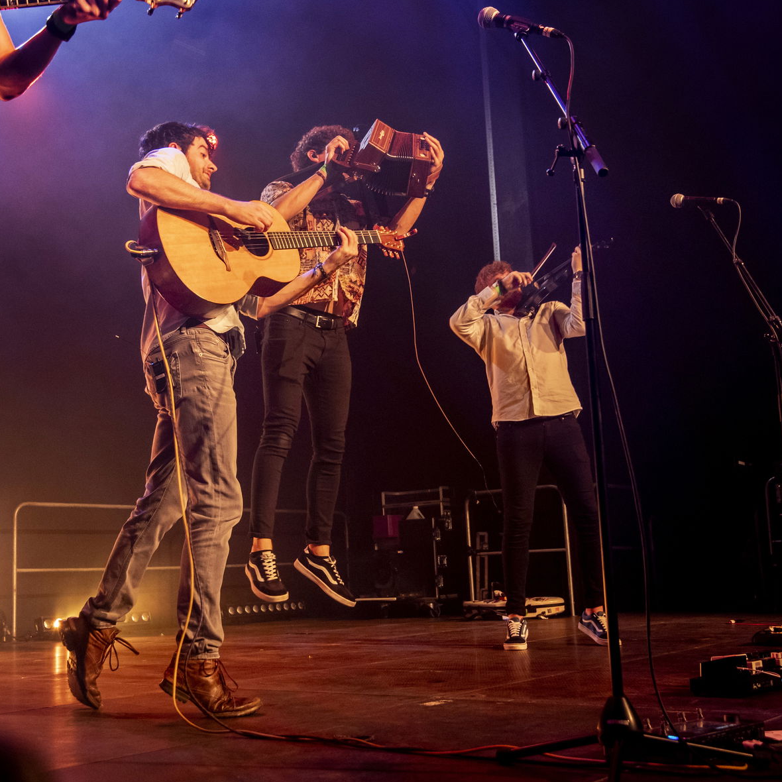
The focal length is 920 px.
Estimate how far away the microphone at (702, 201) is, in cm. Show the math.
Opposite edges: (669, 201), (735, 201)
True span across the line of sight ≈ 29.2 cm
Span in pixels = 735 - 669 = 66 px
Depth = focal length · true span / span in pixels = 920 · 29.2 / 66 = 407.0 cm
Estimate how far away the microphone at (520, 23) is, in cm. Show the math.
Opposite edges: (478, 16), (566, 36)
True span across the line of sight ≈ 25.9 cm
Span in pixels = √((566 - 478)² + (36 - 16)²) = 90 px
Depth = focal length · true span / span in pixels = 920 · 25.9 / 90 = 264.8 cm
